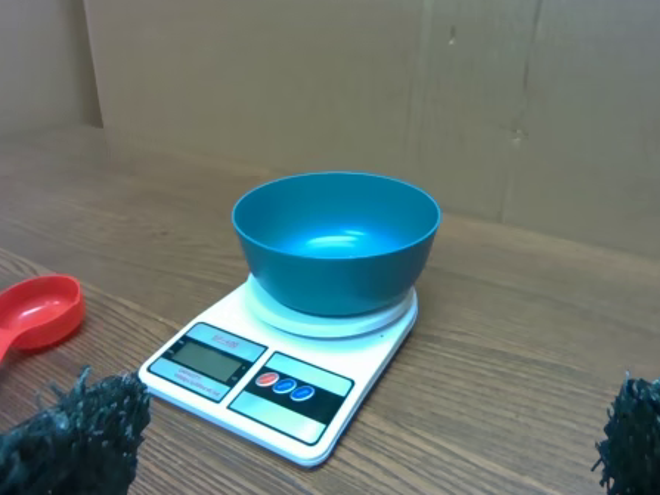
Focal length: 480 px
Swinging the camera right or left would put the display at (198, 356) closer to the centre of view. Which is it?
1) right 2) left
2)
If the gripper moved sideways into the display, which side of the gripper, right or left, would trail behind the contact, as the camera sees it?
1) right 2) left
1)
